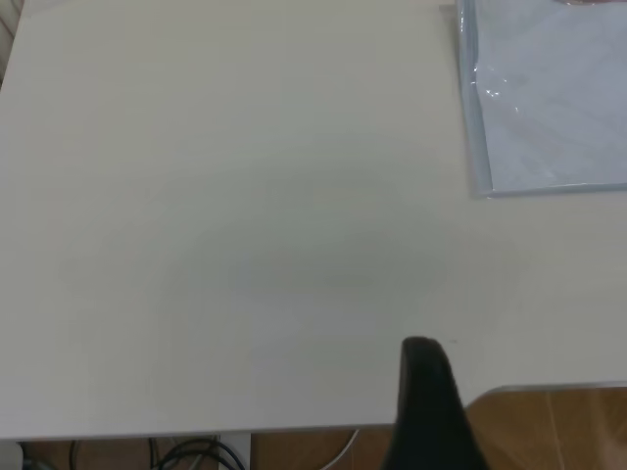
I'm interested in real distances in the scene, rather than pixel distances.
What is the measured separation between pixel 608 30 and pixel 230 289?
0.45 metres

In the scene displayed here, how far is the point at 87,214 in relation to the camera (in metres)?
0.54

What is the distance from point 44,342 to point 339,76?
0.36 metres

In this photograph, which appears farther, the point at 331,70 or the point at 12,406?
the point at 331,70

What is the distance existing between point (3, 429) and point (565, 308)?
0.44 metres

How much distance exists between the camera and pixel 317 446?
4.321 ft

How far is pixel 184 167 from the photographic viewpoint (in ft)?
1.81

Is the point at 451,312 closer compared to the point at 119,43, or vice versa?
the point at 451,312

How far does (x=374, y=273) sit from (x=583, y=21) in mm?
342

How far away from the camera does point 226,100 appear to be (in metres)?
0.58

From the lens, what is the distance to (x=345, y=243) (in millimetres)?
513

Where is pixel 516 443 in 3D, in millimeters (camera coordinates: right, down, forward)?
(448, 460, 1382)

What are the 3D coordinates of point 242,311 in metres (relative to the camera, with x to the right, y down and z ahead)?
(-0.064, 0.057, 0.490)

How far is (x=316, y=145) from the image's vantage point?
0.56 m

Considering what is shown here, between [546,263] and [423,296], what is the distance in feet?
0.34

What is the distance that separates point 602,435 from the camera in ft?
4.53

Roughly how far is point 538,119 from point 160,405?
41.1 cm

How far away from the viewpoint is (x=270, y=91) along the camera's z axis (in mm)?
585

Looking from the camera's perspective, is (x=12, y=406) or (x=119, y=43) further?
(x=119, y=43)

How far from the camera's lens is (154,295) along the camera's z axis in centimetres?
49.9

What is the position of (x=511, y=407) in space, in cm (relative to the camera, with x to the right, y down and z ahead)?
(44.8, 38.9, 141.6)
